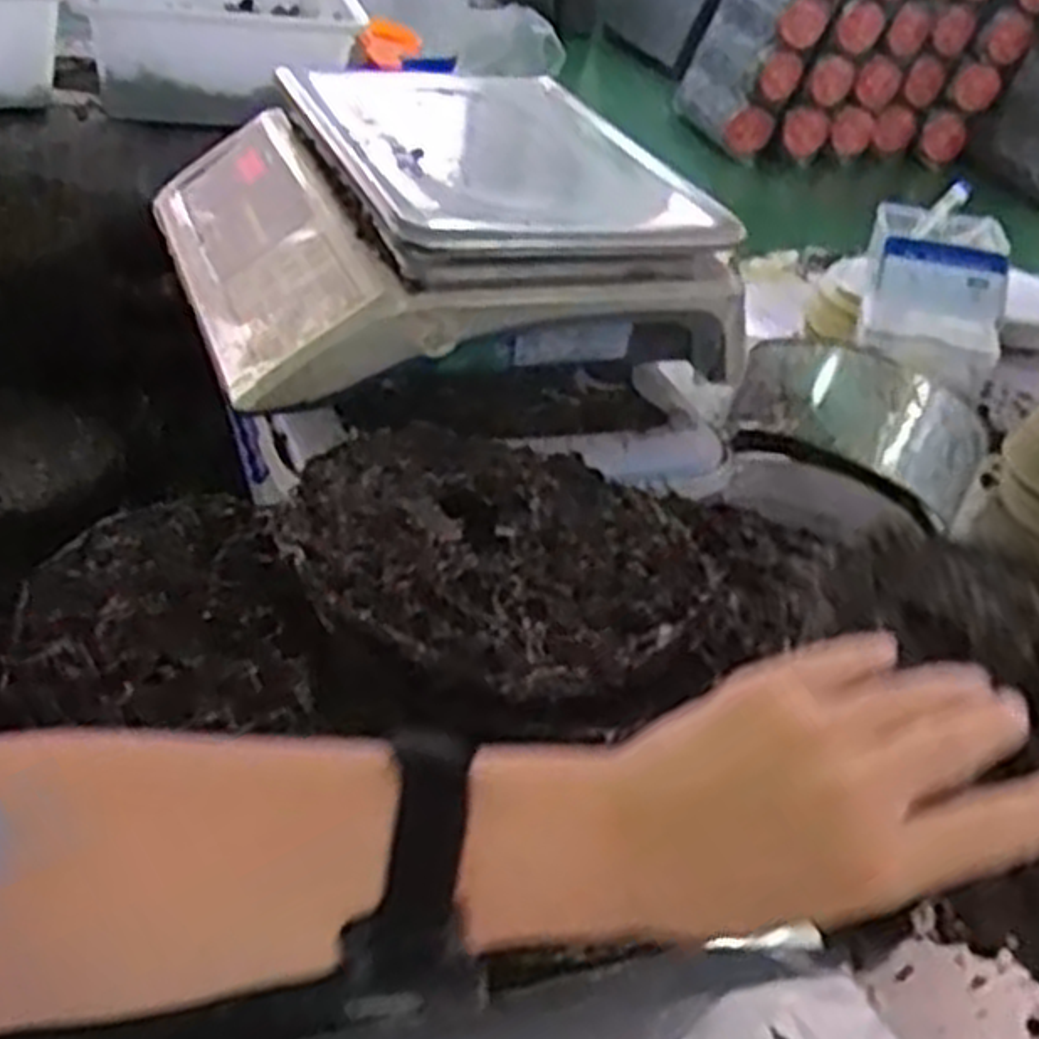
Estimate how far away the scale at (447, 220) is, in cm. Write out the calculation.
Opposite edges: (170, 257), (740, 224)
Physical size ~ 40.1 cm
Apparent size = sqrt((740 - 170)**2 + (257 - 224)**2) = 571 px
Focal length ~ 1220 px
Distance from the camera = focal length * physical size / apparent size = 1220 * 40.1 / 571 = 85.7 cm
